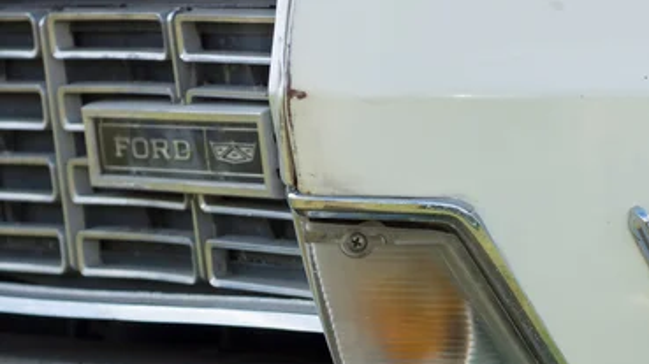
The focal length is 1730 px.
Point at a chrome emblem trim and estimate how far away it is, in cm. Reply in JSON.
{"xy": [183, 148], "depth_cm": 115.2}
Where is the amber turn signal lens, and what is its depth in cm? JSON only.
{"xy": [422, 333], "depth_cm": 93.2}
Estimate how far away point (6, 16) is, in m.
1.21
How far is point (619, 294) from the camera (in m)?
0.90
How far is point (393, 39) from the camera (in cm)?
89.5
